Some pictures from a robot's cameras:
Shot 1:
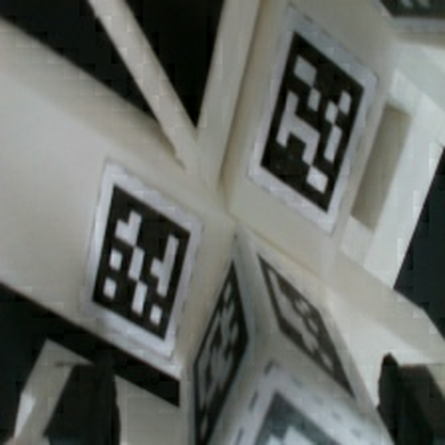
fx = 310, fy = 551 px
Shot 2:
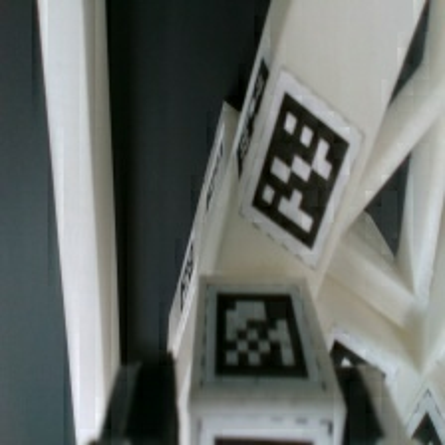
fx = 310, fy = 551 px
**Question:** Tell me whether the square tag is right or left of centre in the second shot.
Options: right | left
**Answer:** right

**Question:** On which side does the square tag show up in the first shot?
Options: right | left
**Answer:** right

